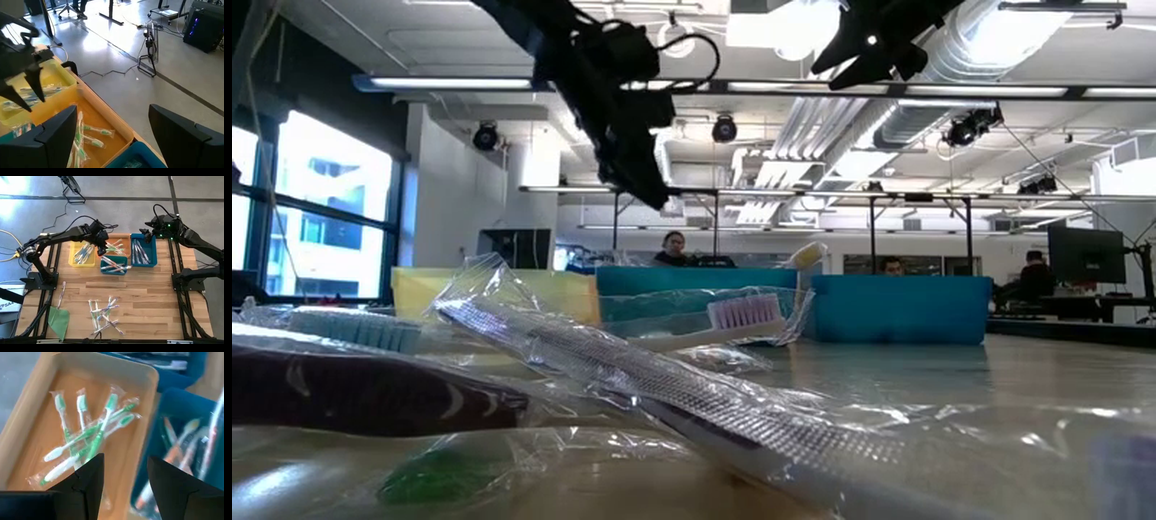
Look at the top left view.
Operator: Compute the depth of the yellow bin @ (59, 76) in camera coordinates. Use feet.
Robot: The depth is 2 feet.
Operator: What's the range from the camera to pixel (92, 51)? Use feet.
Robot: It's 8 feet away.
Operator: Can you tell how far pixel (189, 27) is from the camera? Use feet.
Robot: Its depth is about 8 feet.
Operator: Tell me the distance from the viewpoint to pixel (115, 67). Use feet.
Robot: About 7 feet from the camera.
